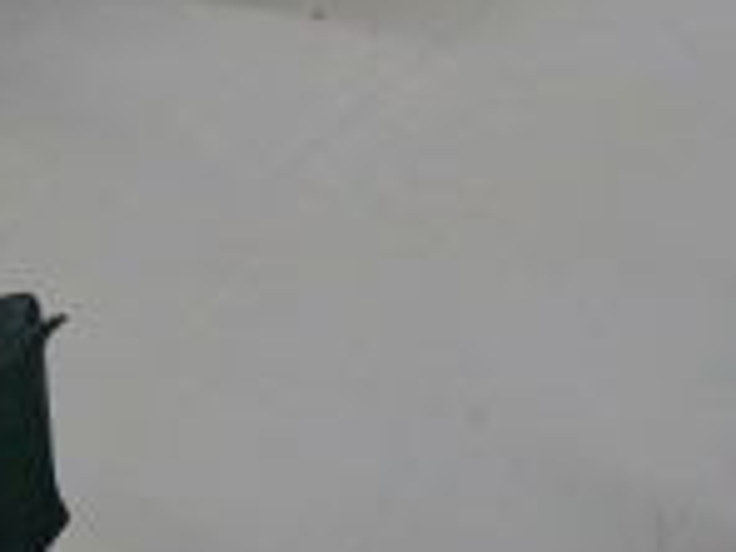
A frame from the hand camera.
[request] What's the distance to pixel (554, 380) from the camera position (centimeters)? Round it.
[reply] 18 cm
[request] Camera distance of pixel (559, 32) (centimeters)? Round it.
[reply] 28 cm
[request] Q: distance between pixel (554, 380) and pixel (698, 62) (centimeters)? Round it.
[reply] 11 cm
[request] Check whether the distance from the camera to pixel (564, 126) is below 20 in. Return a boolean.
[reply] true
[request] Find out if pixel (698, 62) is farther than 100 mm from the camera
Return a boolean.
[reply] true
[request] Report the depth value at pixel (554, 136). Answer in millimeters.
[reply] 243 mm
